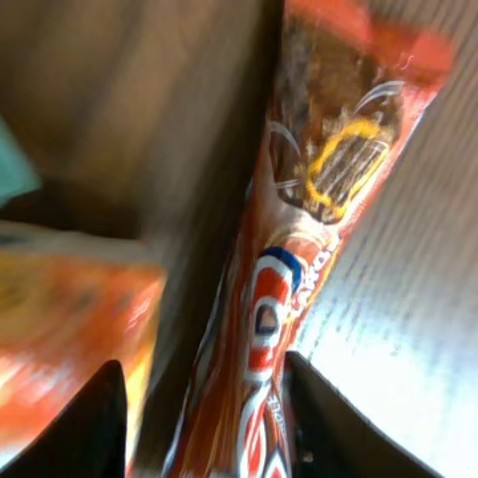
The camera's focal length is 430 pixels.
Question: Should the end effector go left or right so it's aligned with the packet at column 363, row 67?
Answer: right

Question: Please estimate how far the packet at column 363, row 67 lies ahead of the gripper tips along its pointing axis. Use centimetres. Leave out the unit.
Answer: 5.0

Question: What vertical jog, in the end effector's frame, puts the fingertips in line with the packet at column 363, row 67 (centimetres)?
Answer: 6.5 up

